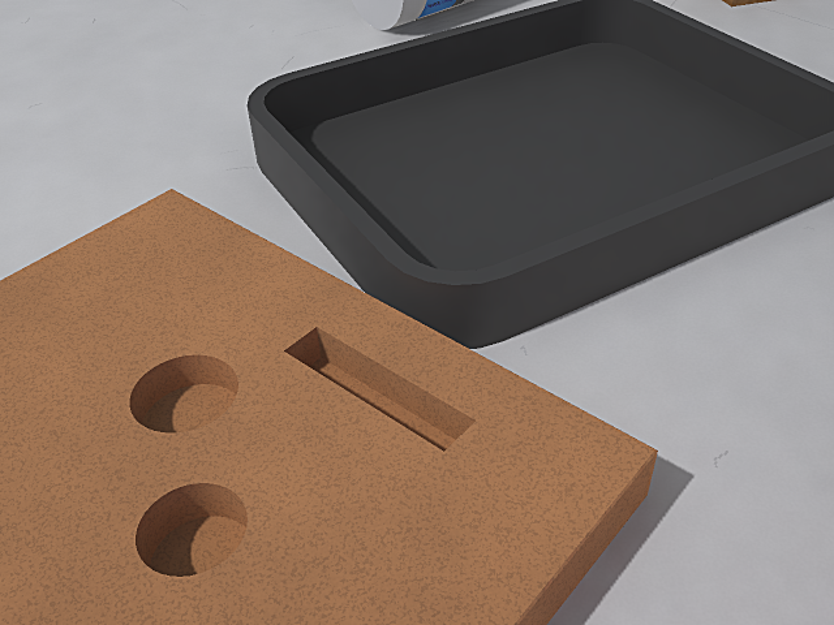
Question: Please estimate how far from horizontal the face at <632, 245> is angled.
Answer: 90 deg

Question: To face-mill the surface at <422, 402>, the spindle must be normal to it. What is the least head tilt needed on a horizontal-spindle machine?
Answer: 0 deg

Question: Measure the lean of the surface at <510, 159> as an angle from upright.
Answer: 90 deg

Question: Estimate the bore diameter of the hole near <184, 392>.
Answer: 2.7 centimetres

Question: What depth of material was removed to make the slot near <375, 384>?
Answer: 1.2 centimetres

